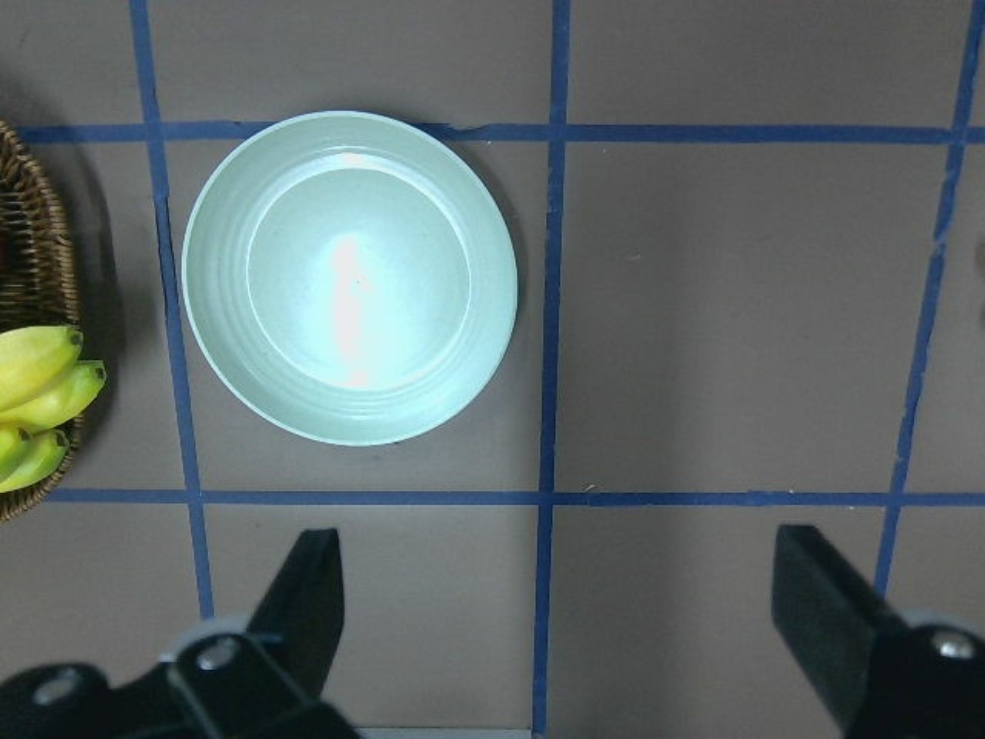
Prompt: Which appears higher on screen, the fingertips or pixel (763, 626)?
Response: The fingertips

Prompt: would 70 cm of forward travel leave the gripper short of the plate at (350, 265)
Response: No

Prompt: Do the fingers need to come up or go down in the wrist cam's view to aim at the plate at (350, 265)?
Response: Up

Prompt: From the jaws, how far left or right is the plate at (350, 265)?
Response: 11.3 cm to the left

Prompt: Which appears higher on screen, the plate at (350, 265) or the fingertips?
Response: The plate at (350, 265)

